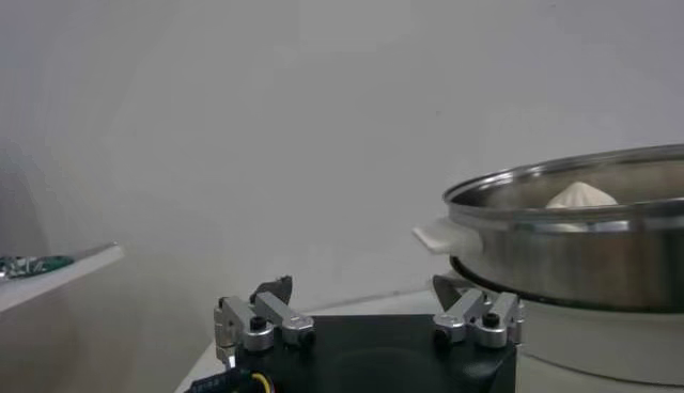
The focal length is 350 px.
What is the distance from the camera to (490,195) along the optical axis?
0.464 m

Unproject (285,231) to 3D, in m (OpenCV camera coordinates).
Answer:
(-0.115, 0.060, 0.678)

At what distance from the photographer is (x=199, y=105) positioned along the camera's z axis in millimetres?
648

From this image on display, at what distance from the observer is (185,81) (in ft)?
2.110

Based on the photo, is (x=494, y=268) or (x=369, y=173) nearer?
(x=494, y=268)

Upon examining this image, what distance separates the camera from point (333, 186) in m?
0.662

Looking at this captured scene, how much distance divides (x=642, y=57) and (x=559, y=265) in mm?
592

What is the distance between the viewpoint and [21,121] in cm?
66.5

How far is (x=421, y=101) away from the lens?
63.4 cm

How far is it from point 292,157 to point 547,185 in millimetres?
420

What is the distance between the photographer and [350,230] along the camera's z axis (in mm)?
675

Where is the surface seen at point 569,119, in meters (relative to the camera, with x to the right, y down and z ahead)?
(0.405, -0.146, 0.630)

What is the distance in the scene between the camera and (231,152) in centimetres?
65.9

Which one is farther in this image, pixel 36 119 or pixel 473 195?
pixel 36 119

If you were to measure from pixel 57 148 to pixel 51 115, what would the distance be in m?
0.062

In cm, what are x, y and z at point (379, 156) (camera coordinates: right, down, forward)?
(6.4, -8.0, 65.1)

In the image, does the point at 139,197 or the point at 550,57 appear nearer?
the point at 550,57

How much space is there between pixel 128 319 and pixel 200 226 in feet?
0.838

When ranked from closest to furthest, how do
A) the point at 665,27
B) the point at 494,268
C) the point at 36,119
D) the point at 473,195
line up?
the point at 494,268 < the point at 473,195 < the point at 665,27 < the point at 36,119

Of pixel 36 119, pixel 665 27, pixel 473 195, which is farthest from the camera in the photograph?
pixel 36 119

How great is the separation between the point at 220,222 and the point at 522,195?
0.526 meters

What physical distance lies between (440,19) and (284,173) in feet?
1.282

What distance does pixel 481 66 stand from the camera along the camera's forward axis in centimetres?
62.2
